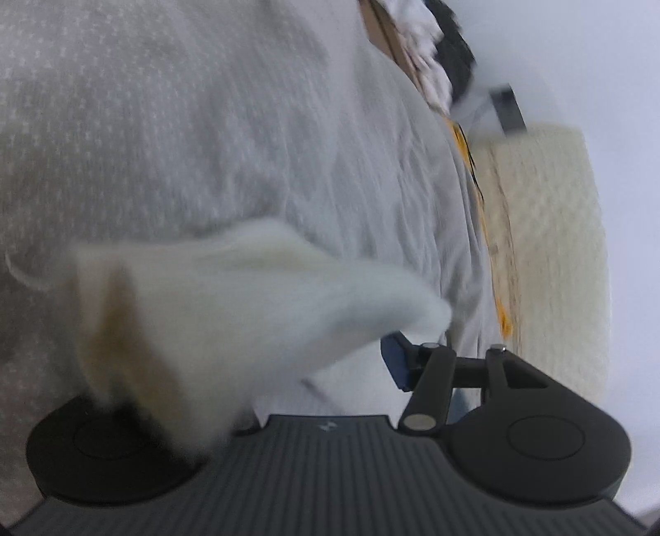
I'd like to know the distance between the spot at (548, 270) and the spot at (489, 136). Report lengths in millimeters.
511 millimeters
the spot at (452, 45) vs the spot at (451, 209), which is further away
the spot at (452, 45)
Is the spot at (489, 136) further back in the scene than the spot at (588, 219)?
yes
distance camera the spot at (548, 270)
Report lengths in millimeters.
824 millimeters
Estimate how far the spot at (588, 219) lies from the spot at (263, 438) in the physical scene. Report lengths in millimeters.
1118 millimeters
